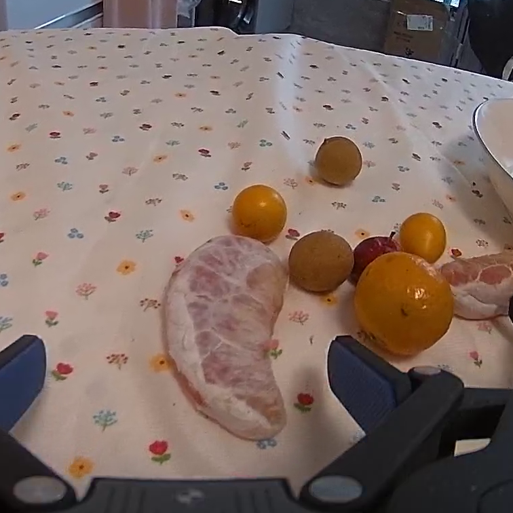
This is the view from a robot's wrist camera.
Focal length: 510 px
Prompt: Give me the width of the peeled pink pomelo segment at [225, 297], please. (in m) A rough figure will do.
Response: 0.04 m

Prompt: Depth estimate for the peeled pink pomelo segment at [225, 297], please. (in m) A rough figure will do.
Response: 0.18 m

